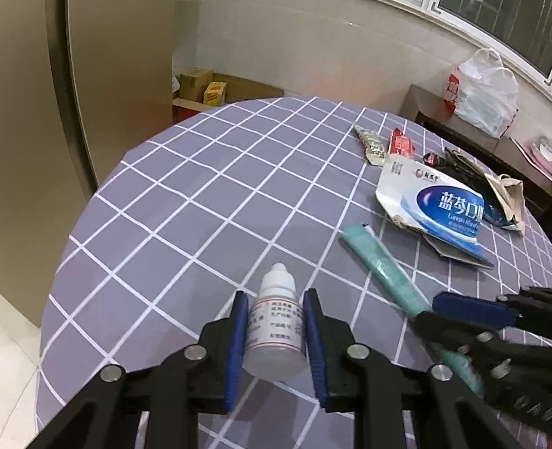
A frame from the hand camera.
estimated depth of pixel [319, 287]: 16.4 centimeters
d(pixel [133, 364], pixel [256, 128]): 24.2 centimeters
pixel [133, 364] depth: 11.2 centimeters
